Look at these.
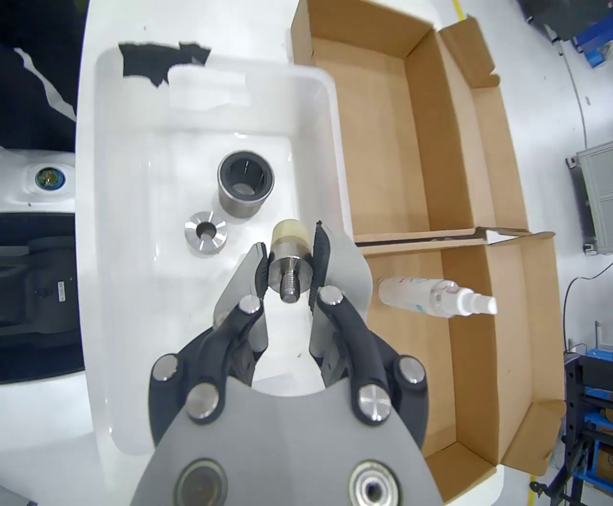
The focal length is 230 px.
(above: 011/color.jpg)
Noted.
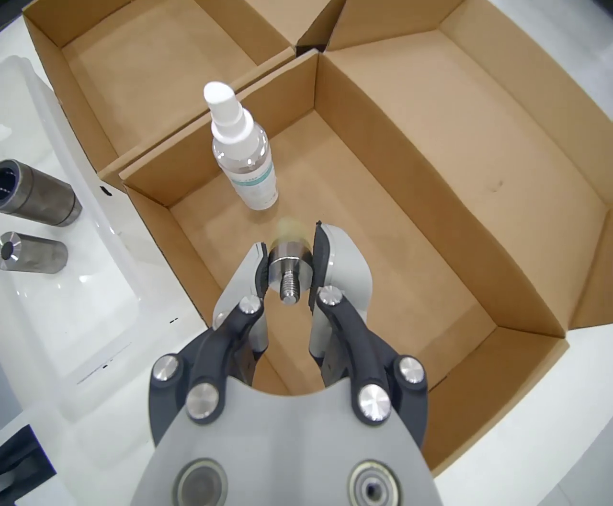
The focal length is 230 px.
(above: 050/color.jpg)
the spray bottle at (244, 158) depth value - 15 centimetres
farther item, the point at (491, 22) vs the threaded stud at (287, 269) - the point at (491, 22)
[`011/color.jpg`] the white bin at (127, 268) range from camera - 22 centimetres
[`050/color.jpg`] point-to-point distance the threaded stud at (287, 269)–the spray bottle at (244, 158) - 8 centimetres
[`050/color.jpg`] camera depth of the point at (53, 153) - 27 centimetres
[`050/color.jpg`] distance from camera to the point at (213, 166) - 24 centimetres
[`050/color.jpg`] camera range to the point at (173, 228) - 22 centimetres
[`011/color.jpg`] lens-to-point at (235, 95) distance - 22 centimetres
